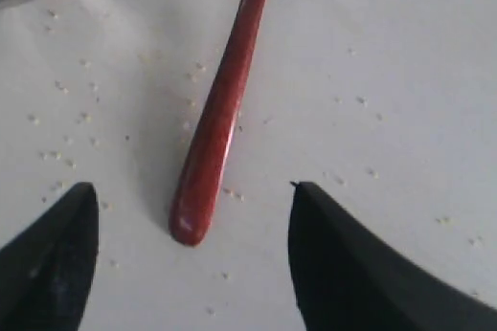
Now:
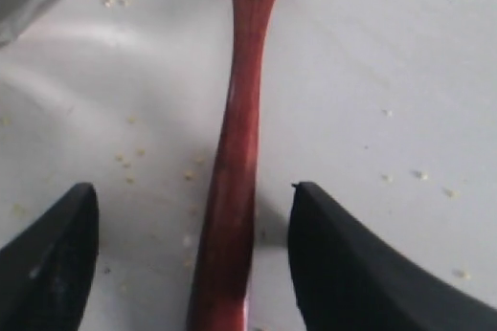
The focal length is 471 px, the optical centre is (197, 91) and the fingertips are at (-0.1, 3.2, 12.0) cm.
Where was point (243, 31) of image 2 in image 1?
out of view
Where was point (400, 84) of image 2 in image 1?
[367, 31]
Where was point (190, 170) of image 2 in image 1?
[196, 74]
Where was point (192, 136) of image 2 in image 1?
[201, 48]
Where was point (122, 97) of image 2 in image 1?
[149, 8]
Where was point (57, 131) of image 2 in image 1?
[95, 29]
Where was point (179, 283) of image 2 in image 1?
[176, 152]
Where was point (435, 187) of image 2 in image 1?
[371, 112]
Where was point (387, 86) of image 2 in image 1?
[356, 31]
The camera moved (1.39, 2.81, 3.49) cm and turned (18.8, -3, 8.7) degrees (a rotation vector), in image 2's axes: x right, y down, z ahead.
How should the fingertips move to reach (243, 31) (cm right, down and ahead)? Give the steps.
Same point in image 1: out of view, so can't triangulate
Depth ≈ 14.4 cm
Right of the camera = (x - centre x) × depth / focal length = (243 - 197) × 14.4 / 471 = 1.4 cm
Down from the camera = (y - centre y) × depth / focal length = (31 - 91) × 14.4 / 471 = -1.8 cm
Offset = (right, down, depth) - fingertips = (1.4, -1.8, 14.4) - (-0.1, 3.2, 12.0) = (1.5, -5.0, 2.4) cm
Between the fingers? no
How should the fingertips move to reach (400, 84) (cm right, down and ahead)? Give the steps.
Same point in image 1: (367, 31)
Lens distortion: small
Without the rotation = (367, 31) rotated by (-18.8, 3, -8.7) degrees = (397, 159)
Parallax in y = 159 - 84 = 75 px
Pixels from centre = 159 - 91 = 68 px
Depth = (focal length × move down - pixels from centre × move ahead) / parallax = (471 × 2.81 - 68 × 3.49) / 75 = (1323.51 - 237.32) / 75 = 1086.19 / 75 = 14.5 cm
Right of the camera = (x - centre x) × depth / focal length = (400 - 197) × 14.5 / 471 = 6.2 cm
Down from the camera = (y - centre y) × depth / focal length = (84 - 91) × 14.5 / 471 = -0.2 cm
Offset = (right, down, depth) - fingertips = (6.2, -0.2, 14.5) - (-0.1, 3.2, 12.0) = (6.3, -3.4, 2.5) cm
Between the fingers? no
